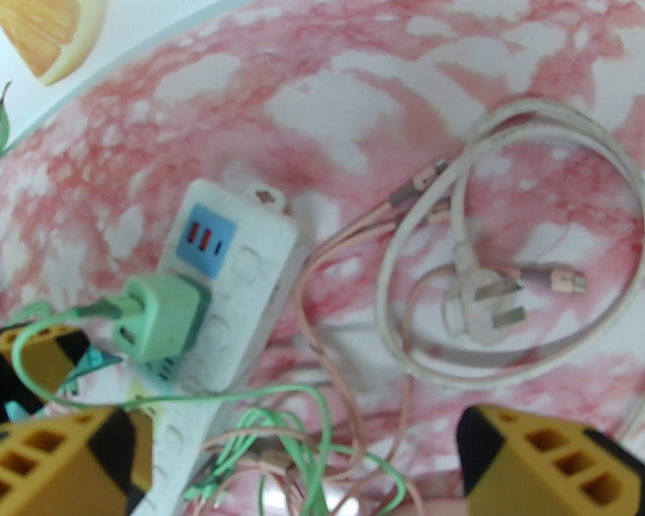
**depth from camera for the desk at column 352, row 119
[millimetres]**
212 mm.

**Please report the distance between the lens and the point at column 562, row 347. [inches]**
6.5 in.

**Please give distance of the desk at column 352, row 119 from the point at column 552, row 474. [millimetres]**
203 mm.

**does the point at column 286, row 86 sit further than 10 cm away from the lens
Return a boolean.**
True

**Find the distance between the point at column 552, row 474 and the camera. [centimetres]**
5.3 cm.

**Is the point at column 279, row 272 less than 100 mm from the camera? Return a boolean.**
False

